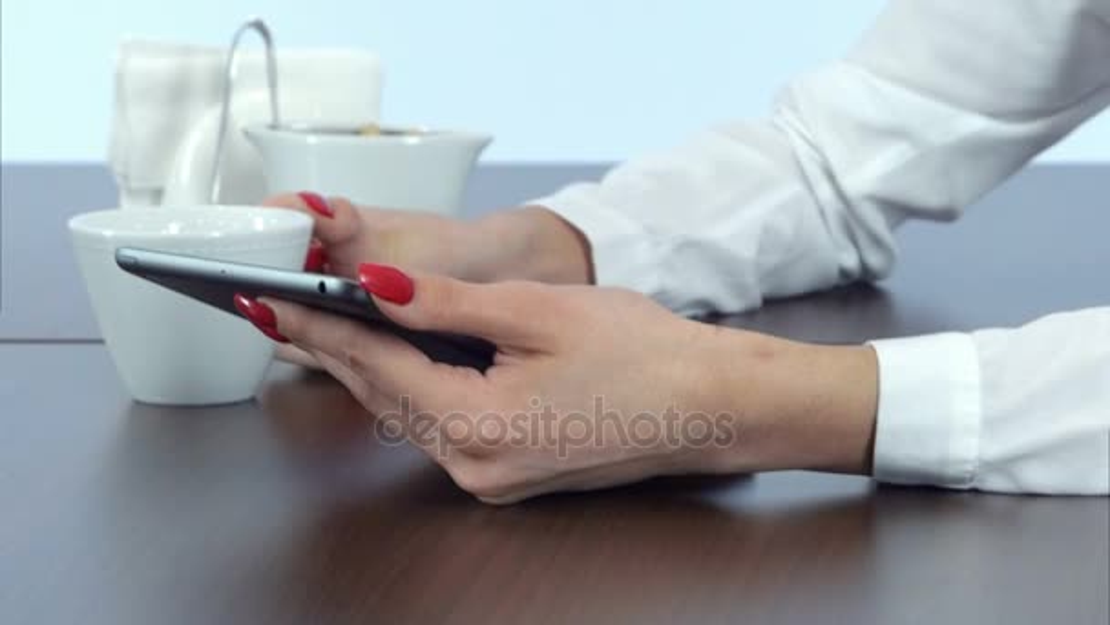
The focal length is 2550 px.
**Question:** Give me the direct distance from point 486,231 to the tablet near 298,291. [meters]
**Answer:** 0.40

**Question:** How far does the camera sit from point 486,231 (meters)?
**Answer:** 1.45

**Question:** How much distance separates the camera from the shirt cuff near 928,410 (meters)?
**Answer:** 1.12

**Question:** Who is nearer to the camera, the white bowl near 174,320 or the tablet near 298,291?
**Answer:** tablet

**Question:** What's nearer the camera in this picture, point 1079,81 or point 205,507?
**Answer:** point 205,507

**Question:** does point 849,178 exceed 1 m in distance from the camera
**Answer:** Yes

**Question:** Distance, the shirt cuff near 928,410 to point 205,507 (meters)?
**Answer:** 0.32

